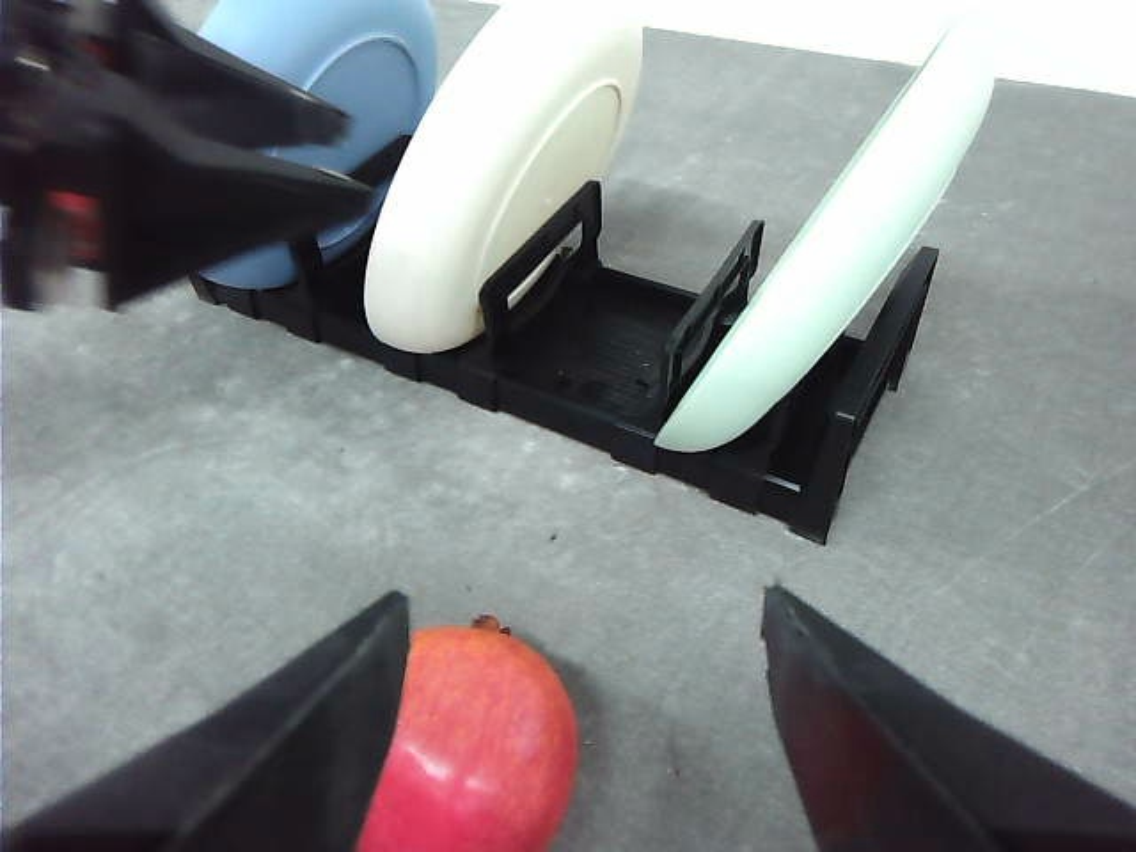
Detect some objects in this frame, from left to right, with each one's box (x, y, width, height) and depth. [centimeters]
- black dish rack: [192, 183, 745, 360], 44.0 cm
- blue plate: [201, 0, 236, 289], 40.0 cm
- red pomegranate: [357, 616, 222, 236], 22.9 cm
- white plate: [364, 0, 277, 353], 30.8 cm
- white plate: [657, 28, 335, 423], 23.7 cm

